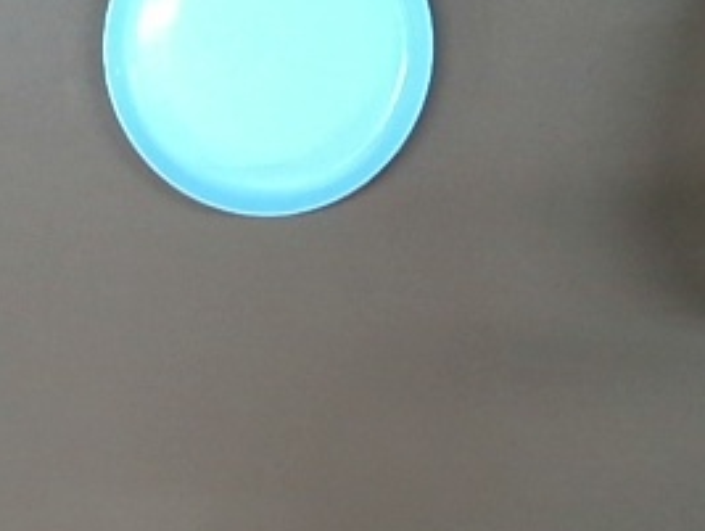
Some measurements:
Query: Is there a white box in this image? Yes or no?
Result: no
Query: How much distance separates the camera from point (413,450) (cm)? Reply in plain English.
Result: The depth is 64.8 centimeters.
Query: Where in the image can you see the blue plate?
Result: (270,46)
